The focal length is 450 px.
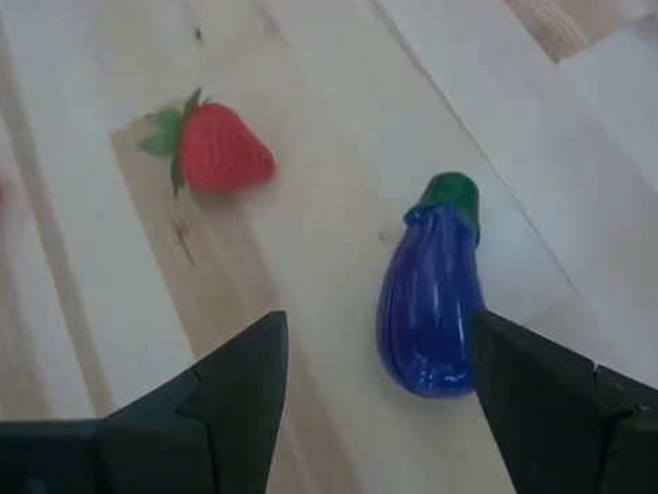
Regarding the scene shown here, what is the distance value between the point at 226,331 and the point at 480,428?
96 millimetres

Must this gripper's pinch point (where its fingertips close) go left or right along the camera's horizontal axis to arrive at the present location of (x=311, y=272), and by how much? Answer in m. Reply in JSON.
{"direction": "left", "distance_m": 0.019}

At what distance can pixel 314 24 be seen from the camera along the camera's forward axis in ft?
0.646

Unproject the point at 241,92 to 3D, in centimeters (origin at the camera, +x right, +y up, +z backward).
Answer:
(-3.8, 6.7, -19.4)

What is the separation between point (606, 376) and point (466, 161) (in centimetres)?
11.5

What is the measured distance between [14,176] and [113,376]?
0.347ft

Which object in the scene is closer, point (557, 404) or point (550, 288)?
point (557, 404)

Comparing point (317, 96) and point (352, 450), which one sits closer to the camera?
point (352, 450)

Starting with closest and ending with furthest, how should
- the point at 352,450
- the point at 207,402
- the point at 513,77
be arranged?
the point at 207,402, the point at 352,450, the point at 513,77

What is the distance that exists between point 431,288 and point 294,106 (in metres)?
0.099

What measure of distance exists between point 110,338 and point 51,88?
0.410 ft

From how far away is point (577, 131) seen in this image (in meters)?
0.166

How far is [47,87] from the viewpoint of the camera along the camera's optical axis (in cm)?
21.3

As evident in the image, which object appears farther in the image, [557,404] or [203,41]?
[203,41]

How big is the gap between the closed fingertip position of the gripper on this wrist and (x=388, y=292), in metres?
0.037

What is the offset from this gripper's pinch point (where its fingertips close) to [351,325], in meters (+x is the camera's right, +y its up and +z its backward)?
(-0.004, -0.009, -0.053)

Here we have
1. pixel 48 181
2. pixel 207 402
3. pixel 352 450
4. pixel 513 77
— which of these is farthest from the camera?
pixel 48 181

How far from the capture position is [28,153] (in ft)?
0.673

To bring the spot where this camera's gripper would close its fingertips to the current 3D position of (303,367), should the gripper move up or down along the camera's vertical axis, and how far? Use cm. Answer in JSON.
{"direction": "down", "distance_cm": 2.4}

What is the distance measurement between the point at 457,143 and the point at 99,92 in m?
0.162

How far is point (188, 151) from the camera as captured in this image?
16.1 cm

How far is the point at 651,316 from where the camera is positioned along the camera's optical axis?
146 millimetres

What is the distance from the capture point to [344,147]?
7.08 inches

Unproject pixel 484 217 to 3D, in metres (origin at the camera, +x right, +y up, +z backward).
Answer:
(0.058, 0.011, -0.164)

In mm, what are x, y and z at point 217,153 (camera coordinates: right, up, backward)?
(-40, 34, -163)

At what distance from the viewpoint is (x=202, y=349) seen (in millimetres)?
169

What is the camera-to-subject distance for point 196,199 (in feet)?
0.607
